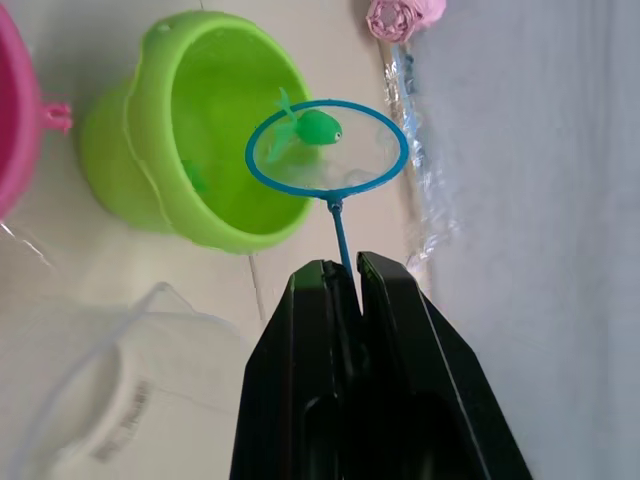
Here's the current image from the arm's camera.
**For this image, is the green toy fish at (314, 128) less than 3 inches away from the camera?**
No

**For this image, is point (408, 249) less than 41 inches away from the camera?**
Yes

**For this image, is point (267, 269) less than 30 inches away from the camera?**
Yes

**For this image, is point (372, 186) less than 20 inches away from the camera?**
Yes

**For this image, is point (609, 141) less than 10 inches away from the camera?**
No

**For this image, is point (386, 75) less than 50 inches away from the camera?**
Yes

